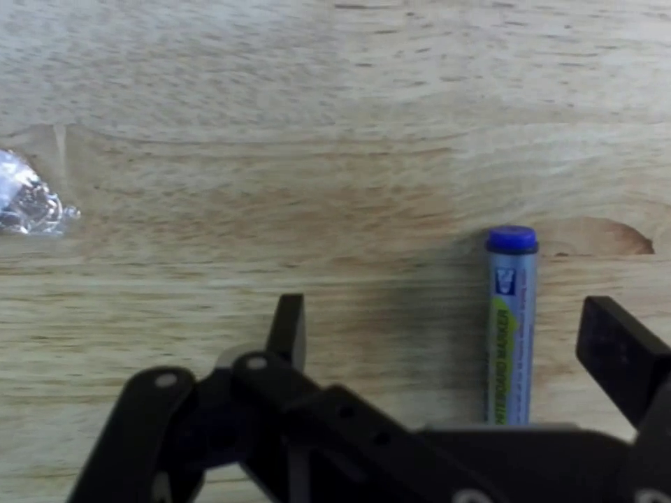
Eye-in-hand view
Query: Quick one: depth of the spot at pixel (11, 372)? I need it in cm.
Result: 20.7
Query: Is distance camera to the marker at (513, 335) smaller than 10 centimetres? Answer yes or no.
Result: No.
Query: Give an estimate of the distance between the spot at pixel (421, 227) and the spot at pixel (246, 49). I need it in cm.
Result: 9.0
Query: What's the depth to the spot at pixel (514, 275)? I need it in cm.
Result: 18.4
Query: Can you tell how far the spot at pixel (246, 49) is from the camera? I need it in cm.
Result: 17.9
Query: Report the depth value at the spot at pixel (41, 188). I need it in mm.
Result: 185
